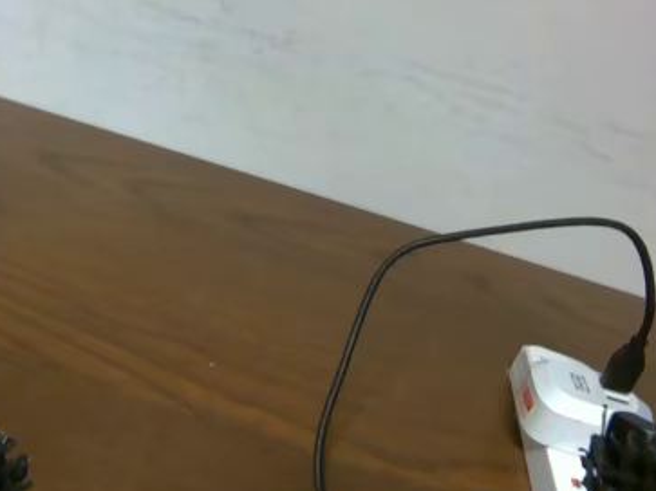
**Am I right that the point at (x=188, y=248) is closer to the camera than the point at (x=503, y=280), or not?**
Yep

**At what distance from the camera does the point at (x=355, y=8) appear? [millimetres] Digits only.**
546

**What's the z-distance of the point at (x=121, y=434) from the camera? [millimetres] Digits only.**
292

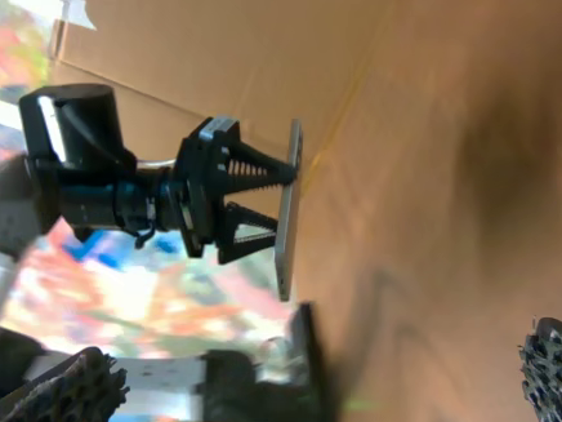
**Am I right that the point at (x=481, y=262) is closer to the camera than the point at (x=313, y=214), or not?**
Yep

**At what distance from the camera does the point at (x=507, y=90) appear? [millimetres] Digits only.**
412

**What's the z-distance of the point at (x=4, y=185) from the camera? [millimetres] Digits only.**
355

